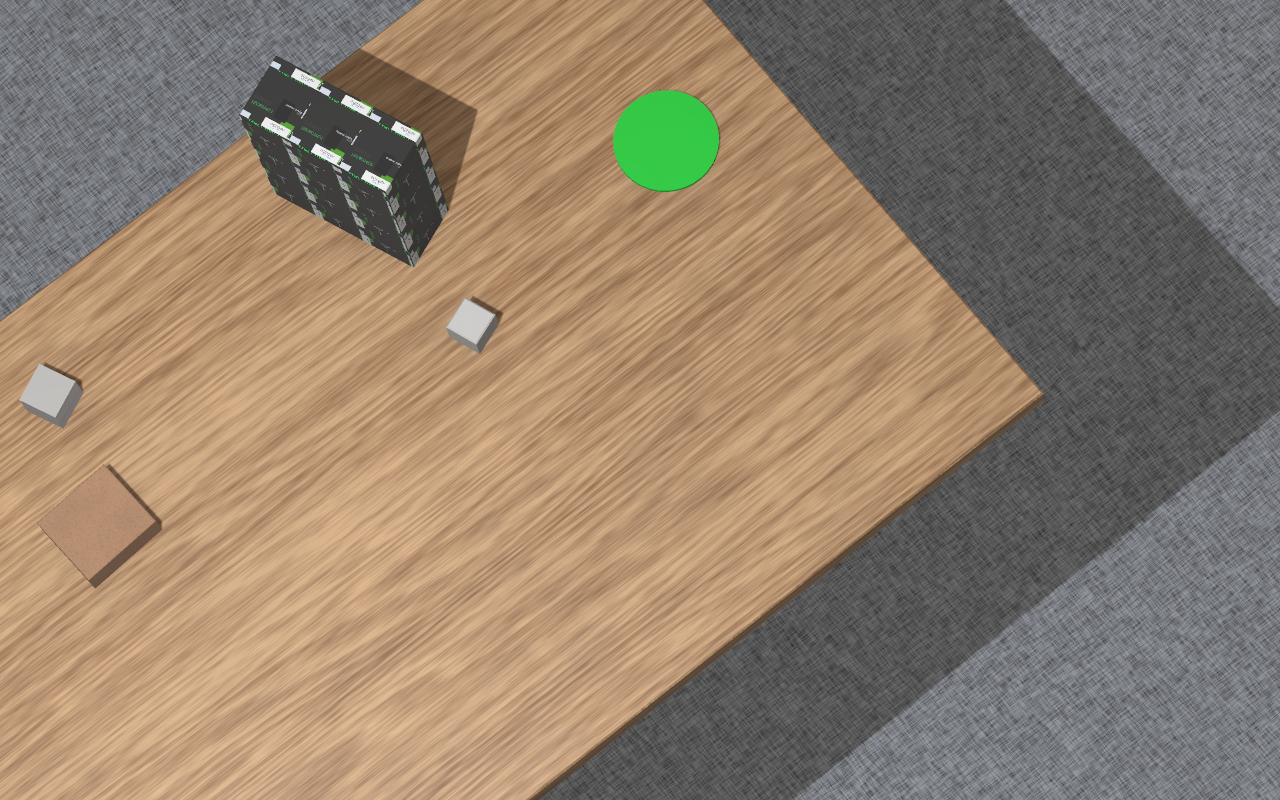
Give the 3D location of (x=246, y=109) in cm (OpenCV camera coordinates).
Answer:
(-34.0, -25.1, 370.3)

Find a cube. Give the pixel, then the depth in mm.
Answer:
(472, 325), 3826 mm

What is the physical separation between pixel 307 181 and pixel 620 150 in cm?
29.6

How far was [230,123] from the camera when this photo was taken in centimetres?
491.9

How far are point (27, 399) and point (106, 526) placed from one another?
0.456 feet

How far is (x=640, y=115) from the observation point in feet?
12.794

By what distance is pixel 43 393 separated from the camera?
383.0cm

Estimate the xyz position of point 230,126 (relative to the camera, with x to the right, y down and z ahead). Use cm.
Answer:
(-47.0, -31.4, 491.8)

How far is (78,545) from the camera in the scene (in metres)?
3.794

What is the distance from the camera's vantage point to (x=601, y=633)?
377.4 centimetres

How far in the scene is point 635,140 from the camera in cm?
389.3

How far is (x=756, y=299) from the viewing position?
12.627 feet

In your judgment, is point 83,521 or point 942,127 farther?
point 942,127

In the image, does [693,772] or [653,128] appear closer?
[653,128]

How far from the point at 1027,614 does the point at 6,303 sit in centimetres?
121.0

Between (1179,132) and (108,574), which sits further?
(1179,132)

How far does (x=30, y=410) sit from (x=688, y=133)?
644 mm

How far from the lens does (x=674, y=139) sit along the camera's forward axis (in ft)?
12.766

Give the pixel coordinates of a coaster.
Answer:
[666, 141]
